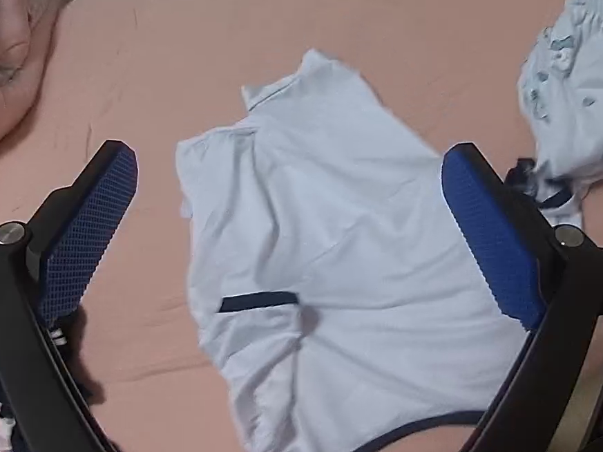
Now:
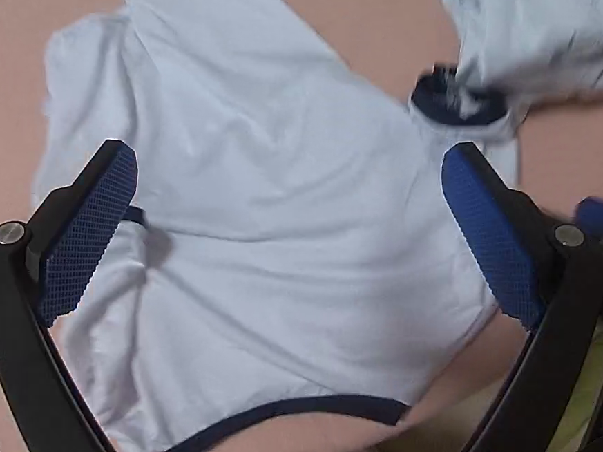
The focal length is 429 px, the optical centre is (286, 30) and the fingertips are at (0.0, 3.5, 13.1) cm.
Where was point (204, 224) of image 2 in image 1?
[346, 299]
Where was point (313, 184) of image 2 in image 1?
[432, 260]
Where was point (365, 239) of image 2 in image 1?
[475, 297]
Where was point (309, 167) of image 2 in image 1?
[428, 248]
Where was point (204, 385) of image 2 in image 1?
[352, 419]
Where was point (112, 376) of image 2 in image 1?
[276, 422]
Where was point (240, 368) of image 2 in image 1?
[380, 403]
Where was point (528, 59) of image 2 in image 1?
[586, 158]
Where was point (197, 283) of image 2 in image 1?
[343, 343]
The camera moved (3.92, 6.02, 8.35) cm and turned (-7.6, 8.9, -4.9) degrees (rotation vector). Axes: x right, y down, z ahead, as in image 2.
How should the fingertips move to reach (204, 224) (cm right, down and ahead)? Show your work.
Match in image 1: (346, 299)
Lens distortion: too large to triangulate
Estimated depth ≈ 27.3 cm
Right of the camera ≈ -5.7 cm
Down from the camera ≈ 13.5 cm
From the fingertips = (right, down, depth) − fingertips = (-5.7, 13.5, 27.3) − (0.0, 3.5, 13.1) = (-5.7, 10.0, 14.2) cm
Between the fingers? no
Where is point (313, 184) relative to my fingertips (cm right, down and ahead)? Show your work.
Match in image 1: (432, 260)
Lens distortion: too large to triangulate
Estimated depth ≈ 26.6 cm
Right of the camera ≈ 1.8 cm
Down from the camera ≈ 10.0 cm
From the fingertips = (right, down, depth) − fingertips = (1.8, 10.0, 26.6) − (0.0, 3.5, 13.1) = (1.8, 6.5, 13.5) cm
Between the fingers? no
